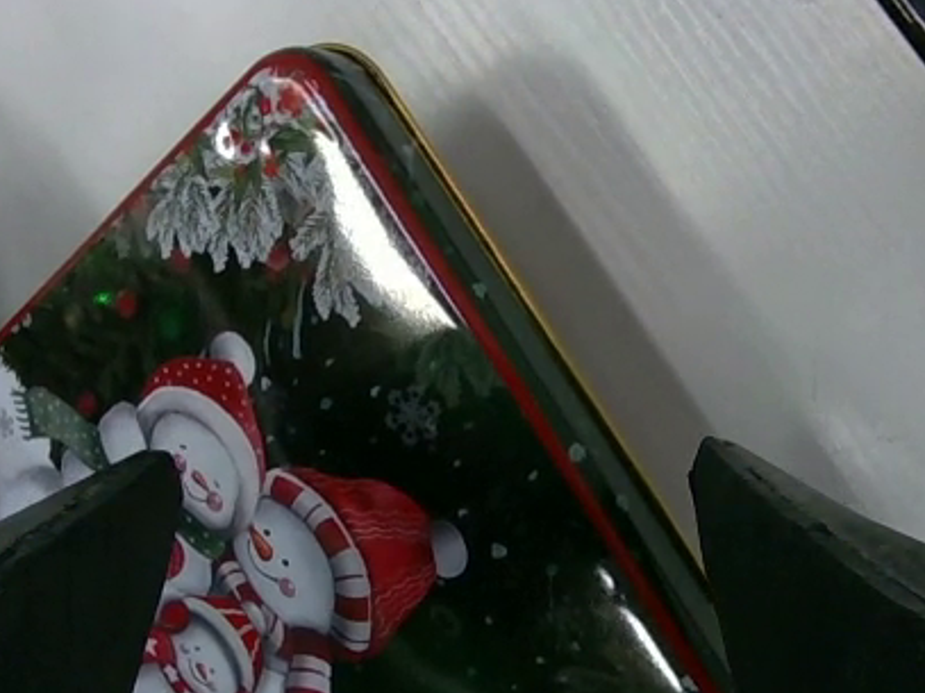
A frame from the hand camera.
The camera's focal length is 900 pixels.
Am I, at my fingertips, closer than 1.9 cm to the tray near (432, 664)? Return JSON. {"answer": false}
